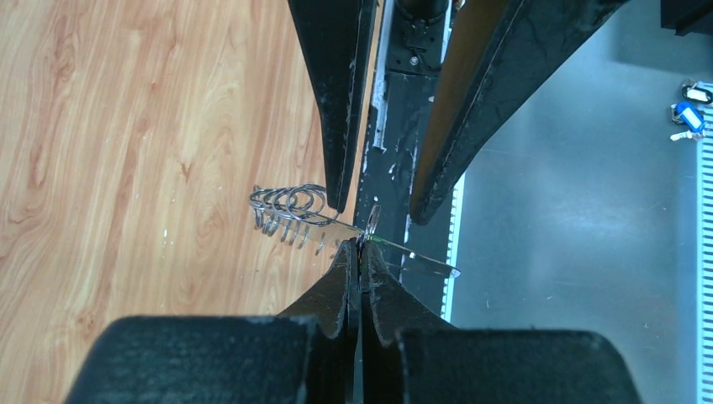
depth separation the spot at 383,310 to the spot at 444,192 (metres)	0.027
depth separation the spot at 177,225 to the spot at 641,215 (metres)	0.070
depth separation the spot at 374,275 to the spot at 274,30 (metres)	0.354
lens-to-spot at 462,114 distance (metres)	0.086
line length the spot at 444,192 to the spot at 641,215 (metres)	0.515
